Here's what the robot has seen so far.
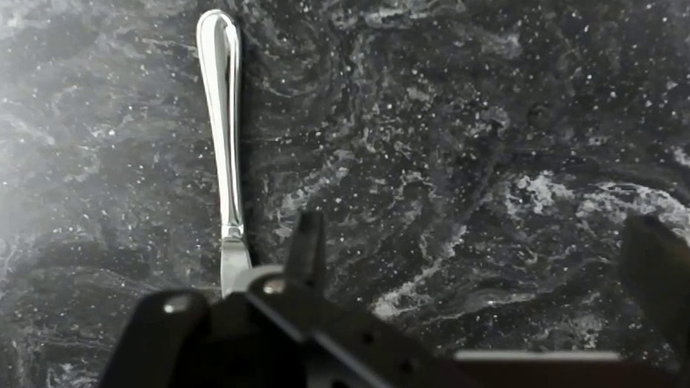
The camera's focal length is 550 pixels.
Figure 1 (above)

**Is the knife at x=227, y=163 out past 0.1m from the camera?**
yes

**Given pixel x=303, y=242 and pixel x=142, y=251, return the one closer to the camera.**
The nearer one is pixel x=303, y=242.

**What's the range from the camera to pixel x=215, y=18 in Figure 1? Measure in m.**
Approximately 0.268m.

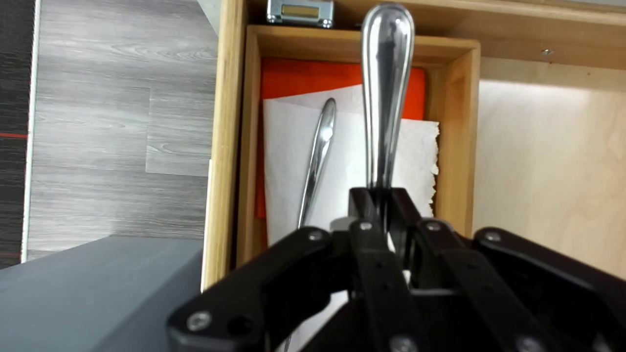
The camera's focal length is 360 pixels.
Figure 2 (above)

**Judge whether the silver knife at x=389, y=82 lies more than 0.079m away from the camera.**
yes

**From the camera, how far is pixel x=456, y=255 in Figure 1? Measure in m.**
Around 0.267m.

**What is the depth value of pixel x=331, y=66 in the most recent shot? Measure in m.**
Around 0.277m.

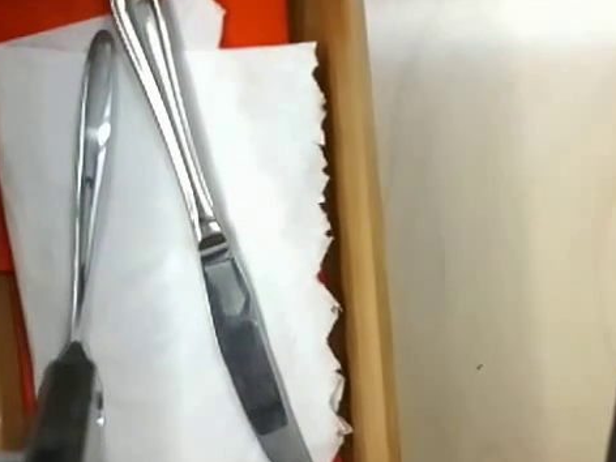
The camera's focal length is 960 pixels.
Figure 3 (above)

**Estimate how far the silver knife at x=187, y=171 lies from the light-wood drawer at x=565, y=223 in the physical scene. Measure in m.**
It comes to 0.171m.

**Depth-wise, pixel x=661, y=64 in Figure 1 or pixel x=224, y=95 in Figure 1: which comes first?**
It looks like pixel x=661, y=64 in Figure 1 is nearer.

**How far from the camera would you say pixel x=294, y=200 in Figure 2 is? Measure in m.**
It's 0.275m away.

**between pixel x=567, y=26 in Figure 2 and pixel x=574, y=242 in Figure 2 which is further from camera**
I'd go with pixel x=574, y=242 in Figure 2.

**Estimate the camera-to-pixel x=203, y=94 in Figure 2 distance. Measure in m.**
I'd say 0.981m.

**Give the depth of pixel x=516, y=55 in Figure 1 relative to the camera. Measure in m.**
Looks like 0.244m.

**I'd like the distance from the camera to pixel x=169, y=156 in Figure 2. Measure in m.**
It's about 0.980m away.

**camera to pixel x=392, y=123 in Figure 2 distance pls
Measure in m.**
Pixel x=392, y=123 in Figure 2 sits about 0.158m away.

